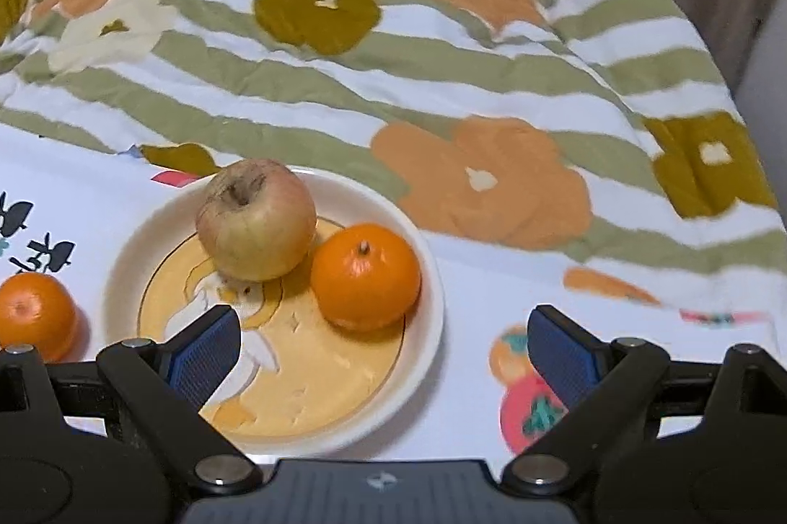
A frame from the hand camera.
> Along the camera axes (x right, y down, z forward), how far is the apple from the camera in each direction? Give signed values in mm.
-66, 17, 289
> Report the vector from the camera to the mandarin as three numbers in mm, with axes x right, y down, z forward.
-7, 48, 285
